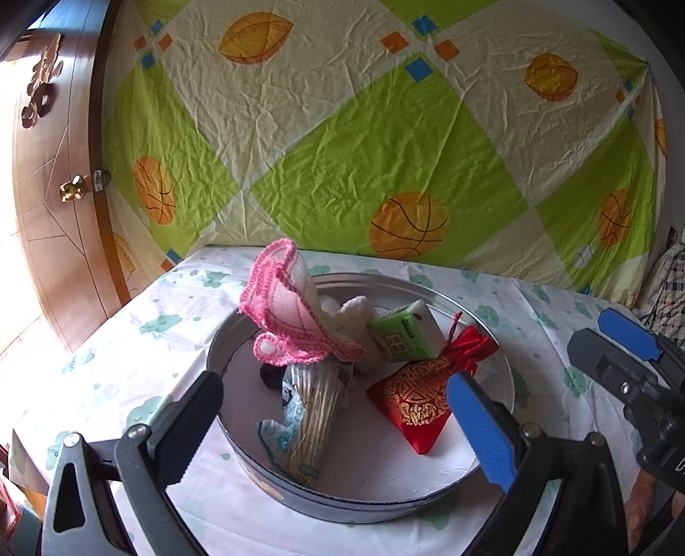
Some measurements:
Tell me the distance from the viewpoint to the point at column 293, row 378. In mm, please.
199 millimeters.
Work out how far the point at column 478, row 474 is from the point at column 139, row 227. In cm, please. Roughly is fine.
83 centimeters.
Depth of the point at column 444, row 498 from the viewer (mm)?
151 millimeters.
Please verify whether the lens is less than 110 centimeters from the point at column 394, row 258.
Yep.
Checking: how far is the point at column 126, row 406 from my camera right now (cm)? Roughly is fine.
19 centimeters.
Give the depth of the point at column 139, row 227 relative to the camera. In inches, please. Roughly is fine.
22 inches.
